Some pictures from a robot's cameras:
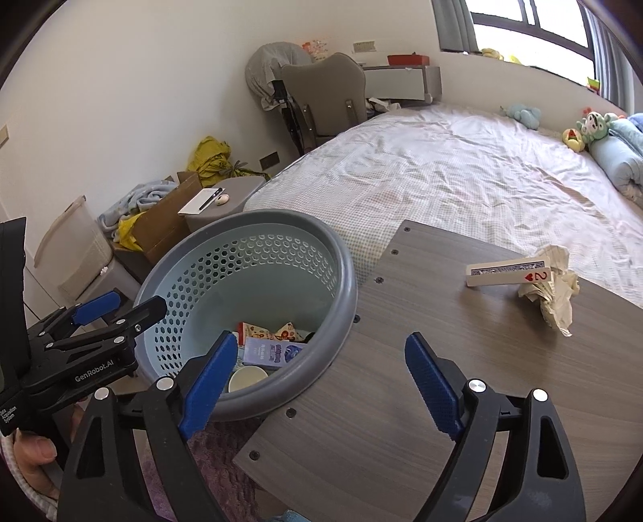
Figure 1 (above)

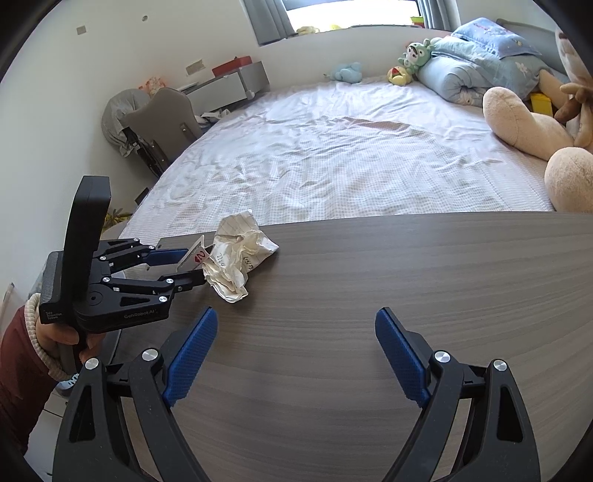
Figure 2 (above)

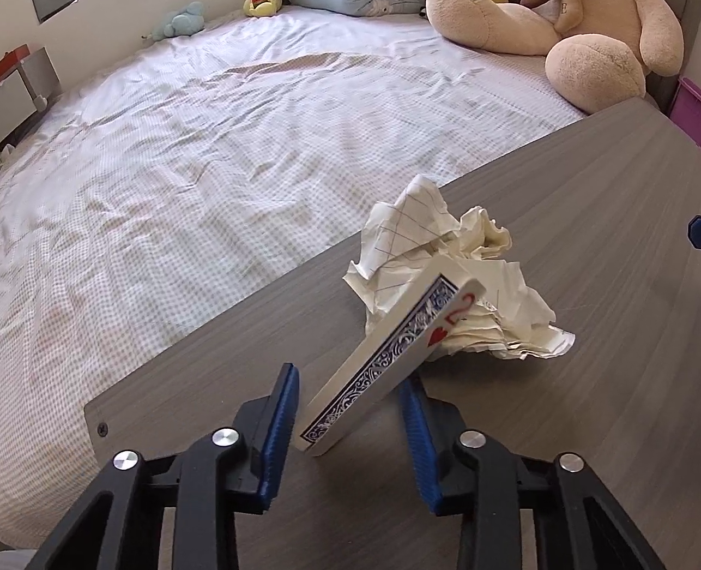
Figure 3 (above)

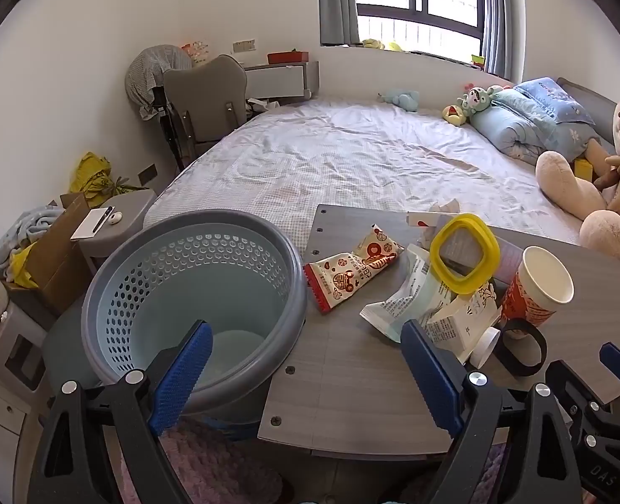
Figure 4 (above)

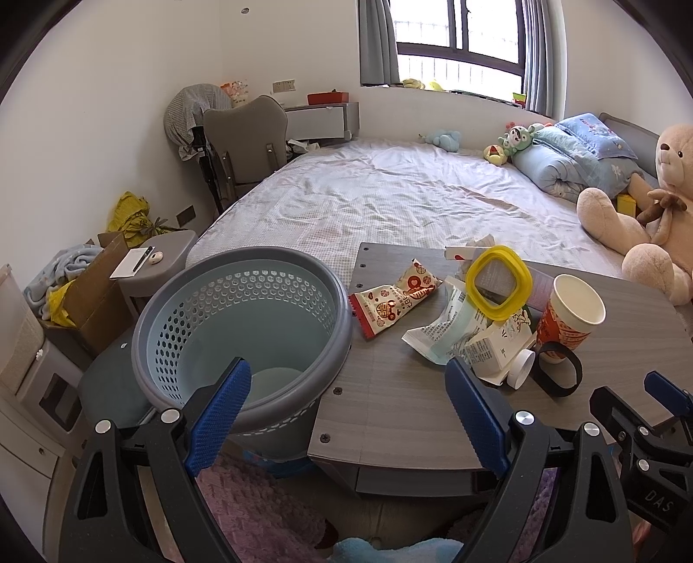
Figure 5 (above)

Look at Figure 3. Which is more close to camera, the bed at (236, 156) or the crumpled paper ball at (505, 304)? Looks like the crumpled paper ball.
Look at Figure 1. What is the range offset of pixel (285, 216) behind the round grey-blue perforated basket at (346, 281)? Approximately 92mm.
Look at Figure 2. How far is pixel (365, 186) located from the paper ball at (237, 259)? ~314mm
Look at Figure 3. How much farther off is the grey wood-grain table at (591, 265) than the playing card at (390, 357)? Looks like 60mm.
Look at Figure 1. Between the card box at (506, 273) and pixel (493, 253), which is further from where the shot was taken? That would be pixel (493, 253).
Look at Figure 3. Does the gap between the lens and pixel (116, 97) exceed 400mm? yep
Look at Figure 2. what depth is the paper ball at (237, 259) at 196mm, roughly.
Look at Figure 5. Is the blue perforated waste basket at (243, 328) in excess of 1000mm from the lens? nope
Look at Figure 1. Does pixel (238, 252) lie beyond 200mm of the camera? yep
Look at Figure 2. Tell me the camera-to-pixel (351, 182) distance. 430mm, roughly.
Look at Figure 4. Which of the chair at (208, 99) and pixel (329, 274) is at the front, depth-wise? It looks like pixel (329, 274) is nearer.
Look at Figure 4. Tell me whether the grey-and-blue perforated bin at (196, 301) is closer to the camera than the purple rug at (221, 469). nope
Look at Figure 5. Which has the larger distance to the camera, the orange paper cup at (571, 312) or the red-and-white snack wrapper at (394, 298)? The red-and-white snack wrapper is deeper.
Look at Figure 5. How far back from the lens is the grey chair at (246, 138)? Its depth is about 1118mm.
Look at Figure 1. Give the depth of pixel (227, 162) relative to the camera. I'd estimate 1188mm.
